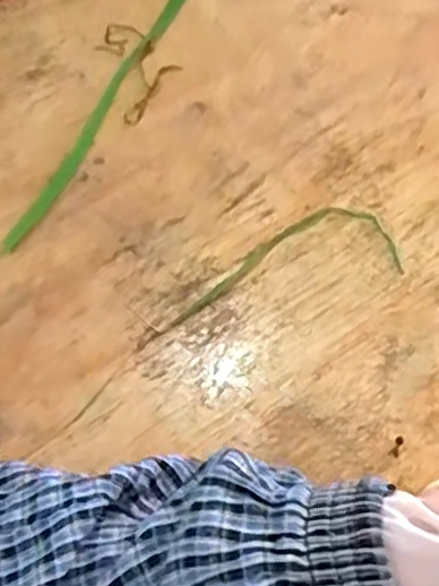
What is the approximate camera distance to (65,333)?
32.5cm

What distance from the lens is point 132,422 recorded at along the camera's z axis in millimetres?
304

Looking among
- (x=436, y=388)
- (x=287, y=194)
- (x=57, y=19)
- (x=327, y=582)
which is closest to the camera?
(x=327, y=582)

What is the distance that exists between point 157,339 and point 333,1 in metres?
0.23

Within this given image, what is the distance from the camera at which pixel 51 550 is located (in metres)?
0.21

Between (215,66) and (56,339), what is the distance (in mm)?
177

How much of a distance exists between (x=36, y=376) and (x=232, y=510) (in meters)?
0.15

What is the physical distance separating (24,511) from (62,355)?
0.11 metres

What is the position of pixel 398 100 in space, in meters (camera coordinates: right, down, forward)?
(0.096, -0.104, 0.374)

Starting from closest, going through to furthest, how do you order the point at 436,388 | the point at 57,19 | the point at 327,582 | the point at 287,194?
1. the point at 327,582
2. the point at 436,388
3. the point at 287,194
4. the point at 57,19

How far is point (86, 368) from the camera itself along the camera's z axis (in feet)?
1.04

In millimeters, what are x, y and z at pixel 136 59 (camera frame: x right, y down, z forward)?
(-46, -130, 393)

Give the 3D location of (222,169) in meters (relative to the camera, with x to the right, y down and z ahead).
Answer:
(0.002, -0.064, 0.362)

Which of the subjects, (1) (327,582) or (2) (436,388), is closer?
(1) (327,582)

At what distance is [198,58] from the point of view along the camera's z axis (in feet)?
1.29

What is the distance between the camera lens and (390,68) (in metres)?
0.38

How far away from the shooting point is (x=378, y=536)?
0.18m

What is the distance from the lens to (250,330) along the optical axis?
31.9 cm

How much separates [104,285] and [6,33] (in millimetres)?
176

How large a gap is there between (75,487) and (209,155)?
201 millimetres

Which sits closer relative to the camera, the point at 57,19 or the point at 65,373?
the point at 65,373

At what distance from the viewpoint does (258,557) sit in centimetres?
18.3

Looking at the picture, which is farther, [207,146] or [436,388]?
[207,146]
